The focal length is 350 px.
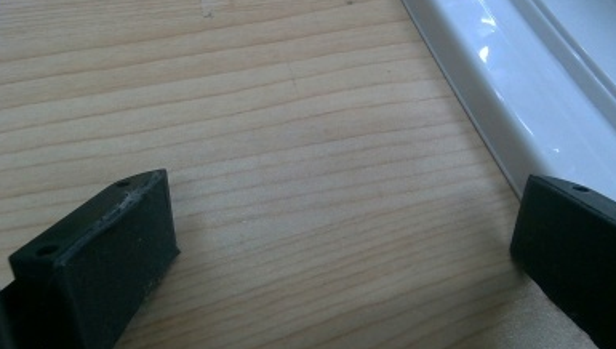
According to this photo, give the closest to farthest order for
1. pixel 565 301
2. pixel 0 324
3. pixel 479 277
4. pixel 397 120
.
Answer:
pixel 0 324 → pixel 565 301 → pixel 479 277 → pixel 397 120

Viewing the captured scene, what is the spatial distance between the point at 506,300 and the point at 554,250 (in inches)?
0.95

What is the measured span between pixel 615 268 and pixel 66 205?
13.4 cm

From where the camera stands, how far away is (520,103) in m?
0.111

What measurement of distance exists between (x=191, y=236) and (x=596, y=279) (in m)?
0.095

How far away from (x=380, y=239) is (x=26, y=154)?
0.113m

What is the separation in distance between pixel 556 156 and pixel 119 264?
0.120 meters

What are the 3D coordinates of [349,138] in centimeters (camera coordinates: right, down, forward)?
(1.3, -1.2, 11.2)

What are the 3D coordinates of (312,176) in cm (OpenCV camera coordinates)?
(0.1, 0.1, 10.7)

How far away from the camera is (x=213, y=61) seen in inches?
4.92

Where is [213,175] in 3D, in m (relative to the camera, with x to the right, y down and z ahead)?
(-0.029, 0.000, 0.107)

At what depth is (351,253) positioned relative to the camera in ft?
0.319

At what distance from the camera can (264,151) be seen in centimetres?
11.1

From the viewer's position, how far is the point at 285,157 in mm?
109

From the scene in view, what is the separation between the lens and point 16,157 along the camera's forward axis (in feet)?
0.358

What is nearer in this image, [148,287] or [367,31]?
[148,287]

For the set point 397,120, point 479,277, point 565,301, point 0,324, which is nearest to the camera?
point 0,324

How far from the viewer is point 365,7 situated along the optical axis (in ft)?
0.448

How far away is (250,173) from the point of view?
0.107 metres

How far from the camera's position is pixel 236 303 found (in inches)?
3.62

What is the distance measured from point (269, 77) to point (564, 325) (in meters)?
0.114

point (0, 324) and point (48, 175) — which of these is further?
point (48, 175)
